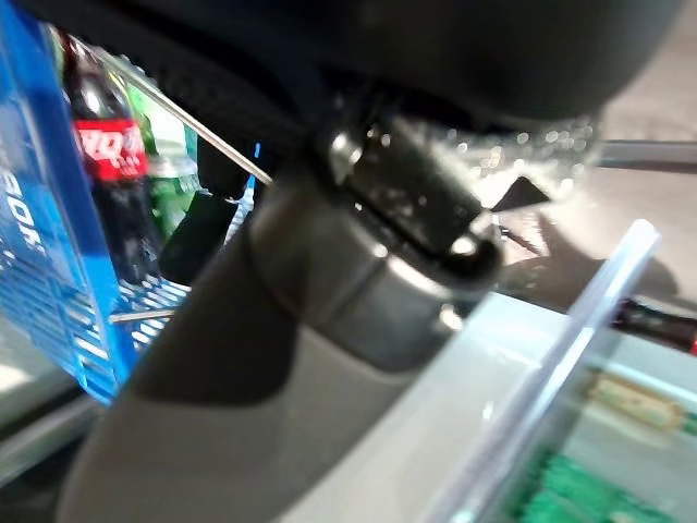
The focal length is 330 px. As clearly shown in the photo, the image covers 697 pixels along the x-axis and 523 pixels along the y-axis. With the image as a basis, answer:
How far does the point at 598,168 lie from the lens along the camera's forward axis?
84.3cm

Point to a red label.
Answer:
[110, 175]

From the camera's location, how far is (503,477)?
1.074 feet

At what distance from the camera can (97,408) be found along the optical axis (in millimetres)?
439

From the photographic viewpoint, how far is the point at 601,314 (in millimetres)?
460
